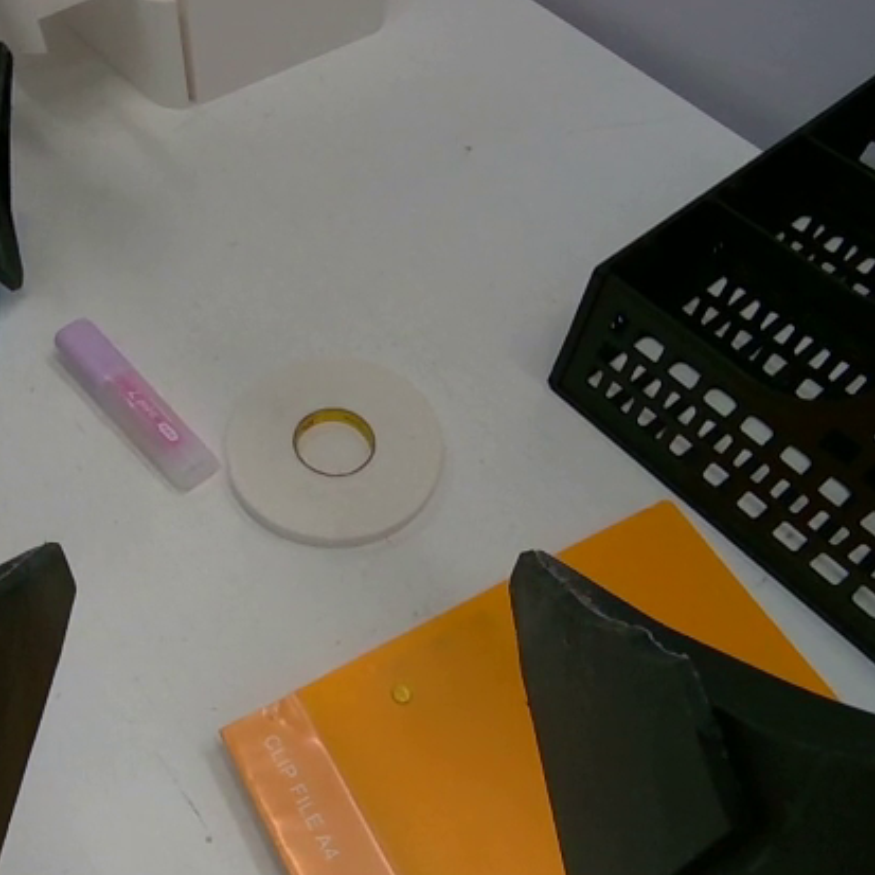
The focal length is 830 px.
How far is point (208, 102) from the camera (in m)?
0.576
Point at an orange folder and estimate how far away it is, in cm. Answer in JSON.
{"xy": [405, 795], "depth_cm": 32.8}
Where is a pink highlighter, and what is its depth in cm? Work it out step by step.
Position in the image: (92, 359)
Edges: (114, 423), (153, 387)
Apparent span = √((153 - 114)² + (423 - 387)²) = 53 px
Physical span ≈ 2.7 cm
Distance from the camera = focal length · physical span / apparent span = 830 · 2.7 / 53 = 42.3 cm
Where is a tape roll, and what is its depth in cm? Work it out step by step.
Position in the image: (346, 503)
Edges: (225, 453), (443, 453)
Apparent span = 443 - 225 = 218 px
Physical span ≈ 11.0 cm
Distance from the camera = focal length · physical span / apparent span = 830 · 11.0 / 218 = 41.9 cm
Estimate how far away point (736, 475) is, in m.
0.385
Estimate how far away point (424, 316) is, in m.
0.477
